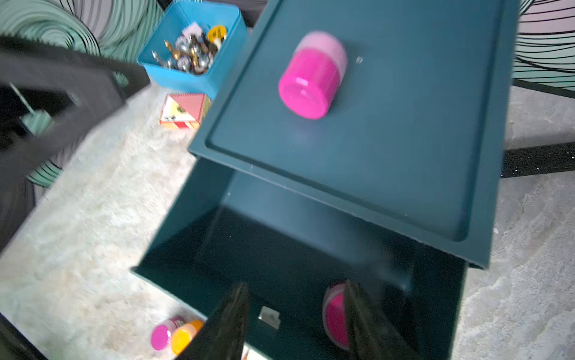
**Question:** What is the depth value of the point at (x=490, y=29)? No need to be exact. Tell me briefly.
**Answer:** 14 cm or so.

**Question:** For this image, is the camera closer to the point at (x=271, y=237) or not, when compared with the point at (x=70, y=305)? Write 1 for yes and 0 for no.
**Answer:** 1

**Question:** How far does the point at (x=422, y=166) lie from the point of view of this shot? No need to be exact. Tell me briefly.
**Answer:** Looks like 12 cm.

**Question:** What's the distance to the point at (x=283, y=60) from the camera position? No need to be exact. Tell me briefly.
**Answer:** Depth: 16 cm.

**Question:** what depth is the point at (x=180, y=215) at
No need to be exact. Answer in a sentence.
**Answer:** The camera is 16 cm from the point at (x=180, y=215).

**Question:** how far away is the point at (x=399, y=184) from the camera in this shot
No need to be exact. Tell me briefly.
**Answer:** Around 12 cm.

